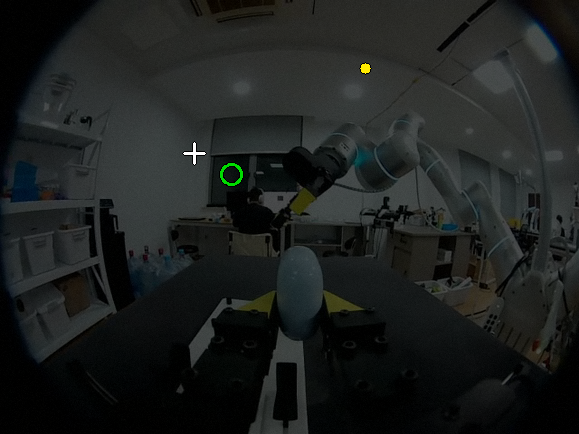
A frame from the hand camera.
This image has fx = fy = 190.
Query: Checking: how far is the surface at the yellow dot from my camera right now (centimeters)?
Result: 144
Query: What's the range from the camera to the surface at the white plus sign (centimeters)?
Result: 274
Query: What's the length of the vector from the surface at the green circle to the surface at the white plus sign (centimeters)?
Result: 77
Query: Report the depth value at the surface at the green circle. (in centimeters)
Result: 296
